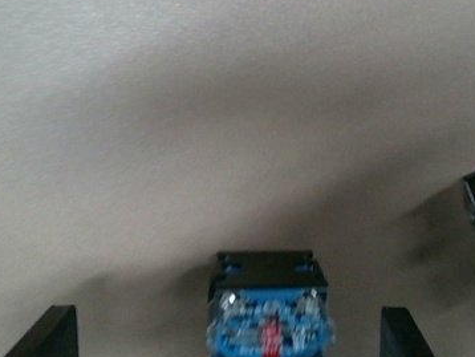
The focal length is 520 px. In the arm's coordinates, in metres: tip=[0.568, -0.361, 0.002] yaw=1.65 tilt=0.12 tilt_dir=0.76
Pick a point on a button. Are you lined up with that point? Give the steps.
Button: at (271, 331)
Where the gripper would land: (230, 318)
Error right in the picture ≈ 0.012 m
Error up in the picture ≈ 0.003 m
Picture right, in the arm's axes = (cos(yaw), sin(yaw)) = (cos(1.65), sin(1.65)) = (-0.079, 0.997)
Picture up, in the arm's axes = (-sin(yaw), cos(yaw)) = (-0.997, -0.079)
Move = error right × picture right + error up × picture up = 0.012 × (-0.079, 0.997) + 0.003 × (-0.997, -0.079) = (-0.004, 0.012) m
Target = tip + move = (0.568, -0.361) + (-0.004, 0.012) = (0.564, -0.349) m
Distance to move = √((-0.004)² + 0.012²) = 0.013 m
Lined up (within 0.02 m)? 0.013 < 0.02, so yes
